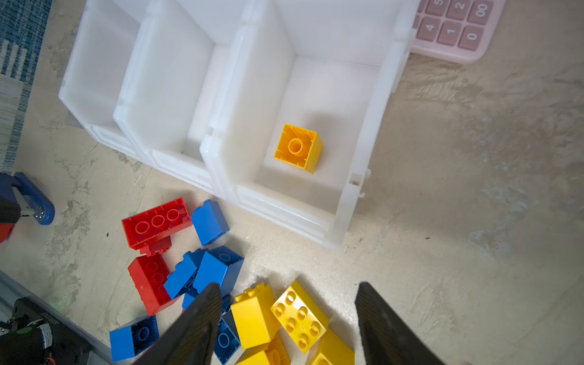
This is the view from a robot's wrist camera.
[request] If this photo were rotated 180 degrees, would the blue brick @ [207, 218] end up to the right or left of the pink calculator?
[reply] Right
[request] Say someone nudges the pink calculator straight away from the middle of the picture. Would it slide right or left?
[reply] Right
[request] After rotating the image a quarter turn to the left, would the yellow brick @ [303, 318] sit below or above the blue brick @ [207, 218]?
[reply] Above
